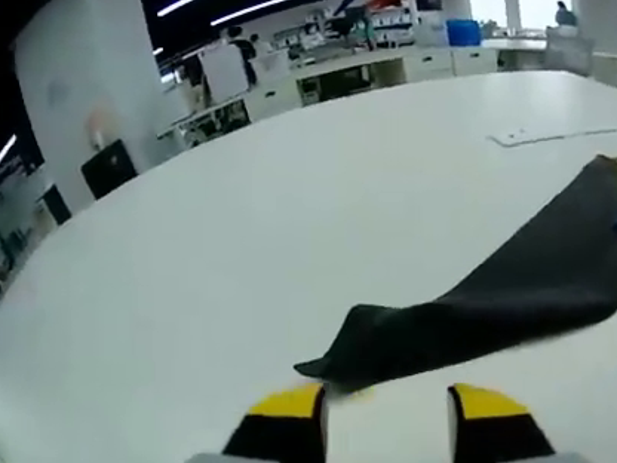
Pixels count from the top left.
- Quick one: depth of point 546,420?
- around 11.3 cm
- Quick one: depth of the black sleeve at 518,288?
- around 19.0 cm
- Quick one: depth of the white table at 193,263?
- around 37.5 cm
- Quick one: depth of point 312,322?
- around 23.9 cm
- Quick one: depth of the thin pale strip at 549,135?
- around 37.9 cm
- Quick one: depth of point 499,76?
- around 81.0 cm
